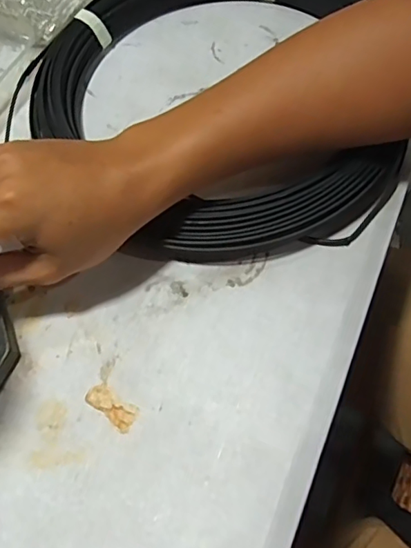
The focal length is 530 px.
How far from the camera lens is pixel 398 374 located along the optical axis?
0.483 metres

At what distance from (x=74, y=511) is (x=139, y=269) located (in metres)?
0.147

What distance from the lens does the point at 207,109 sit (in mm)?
315

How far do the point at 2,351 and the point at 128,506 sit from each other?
11.8 centimetres

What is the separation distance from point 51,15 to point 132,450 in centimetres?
38.1

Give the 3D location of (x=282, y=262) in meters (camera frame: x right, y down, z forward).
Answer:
(0.051, -0.011, 0.367)

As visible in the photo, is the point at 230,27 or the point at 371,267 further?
the point at 230,27

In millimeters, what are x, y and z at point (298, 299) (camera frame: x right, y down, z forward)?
(59, 13, 355)

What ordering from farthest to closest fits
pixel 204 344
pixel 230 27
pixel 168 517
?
1. pixel 230 27
2. pixel 204 344
3. pixel 168 517

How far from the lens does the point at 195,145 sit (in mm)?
305

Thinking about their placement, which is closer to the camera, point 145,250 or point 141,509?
point 141,509

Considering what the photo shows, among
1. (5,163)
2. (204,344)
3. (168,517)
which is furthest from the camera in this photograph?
(204,344)

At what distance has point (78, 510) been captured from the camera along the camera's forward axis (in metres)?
0.320

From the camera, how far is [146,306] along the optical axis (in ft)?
1.193

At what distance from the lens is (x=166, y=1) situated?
458mm

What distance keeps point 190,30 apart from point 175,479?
14.33 inches

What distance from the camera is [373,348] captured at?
0.486 metres

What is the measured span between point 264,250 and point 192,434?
125mm

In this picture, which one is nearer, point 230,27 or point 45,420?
point 45,420

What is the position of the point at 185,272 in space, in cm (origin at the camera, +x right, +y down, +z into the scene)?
(-1.5, -0.4, 37.0)

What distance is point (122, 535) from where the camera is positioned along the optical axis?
0.314 meters

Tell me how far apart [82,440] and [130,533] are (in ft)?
0.183

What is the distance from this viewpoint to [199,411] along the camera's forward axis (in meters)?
0.334
